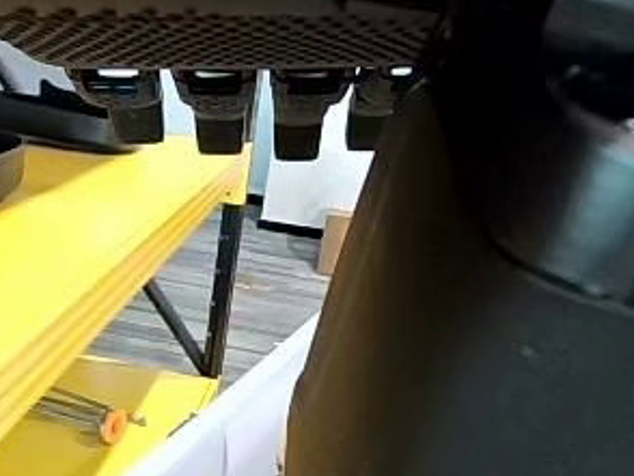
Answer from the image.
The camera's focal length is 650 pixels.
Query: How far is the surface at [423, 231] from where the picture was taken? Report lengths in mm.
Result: 64 millimeters.
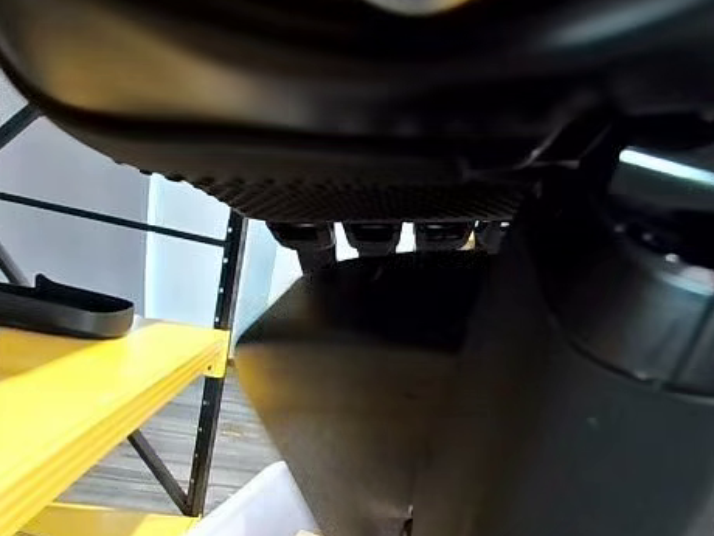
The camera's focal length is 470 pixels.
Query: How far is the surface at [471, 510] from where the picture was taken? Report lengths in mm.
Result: 63 millimeters.
